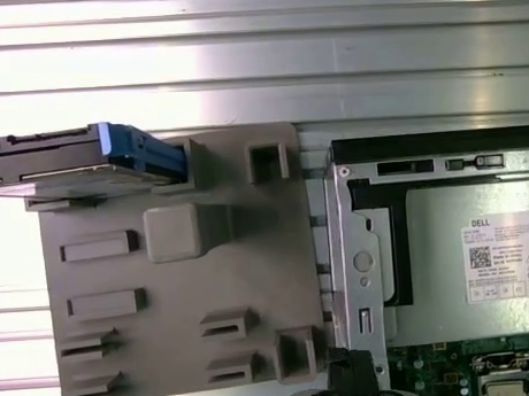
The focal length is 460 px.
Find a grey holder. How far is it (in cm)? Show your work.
Position in the image: (175, 288)
Edges: (47, 282), (313, 248)
Span in pixels = sqrt((313 - 47)^2 + (282 - 248)^2) = 268 px
Real span ≈ 21.6 cm
Distance = focal length * real span / span in pixels = 460 * 21.6 / 268 = 37.1 cm
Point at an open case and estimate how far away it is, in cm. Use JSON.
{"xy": [349, 254], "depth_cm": 20.6}
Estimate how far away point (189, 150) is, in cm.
33.4
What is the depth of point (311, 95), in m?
0.38
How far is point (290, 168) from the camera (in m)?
0.37
